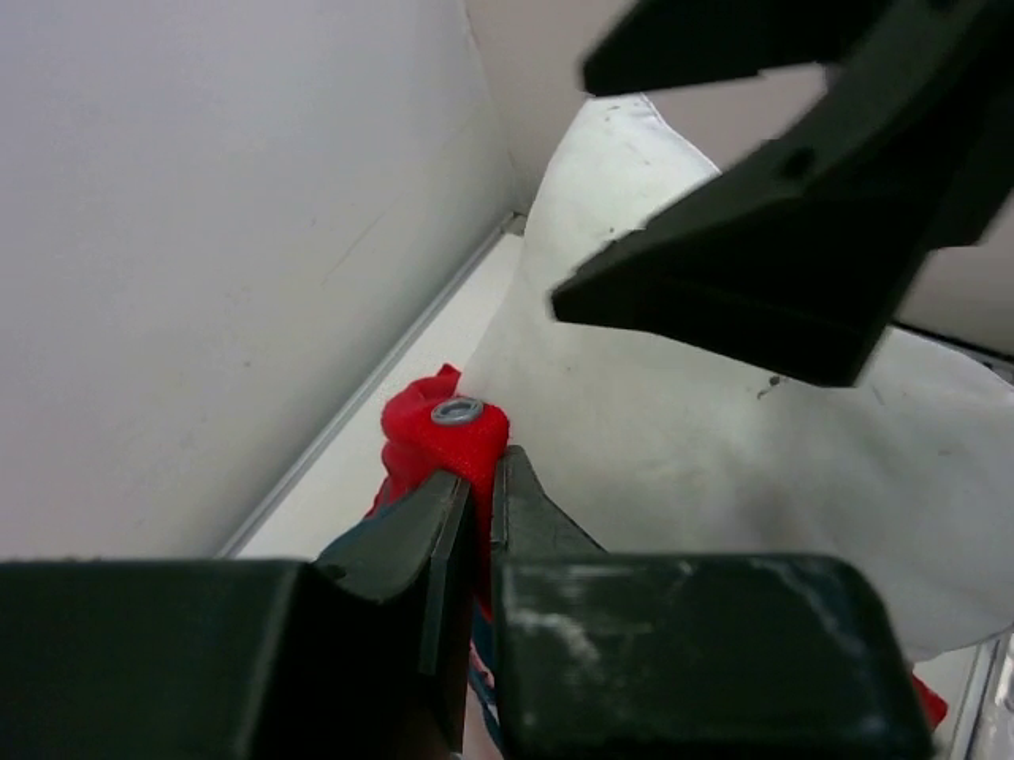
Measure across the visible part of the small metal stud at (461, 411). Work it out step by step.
Actual span: about 1.1 cm
Opposite edges: (433, 411), (482, 411)
Apparent span = 482 - 433 = 49 px
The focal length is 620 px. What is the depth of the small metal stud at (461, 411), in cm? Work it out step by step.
Distance from the camera = focal length * actual span / apparent span = 620 * 1.1 / 49 = 13.9 cm
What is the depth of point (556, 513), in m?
0.099
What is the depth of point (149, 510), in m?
0.659
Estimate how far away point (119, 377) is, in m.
0.582
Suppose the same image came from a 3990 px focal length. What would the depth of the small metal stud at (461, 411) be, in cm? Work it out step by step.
Distance from the camera = focal length * actual span / apparent span = 3990 * 1.1 / 49 = 89.6 cm
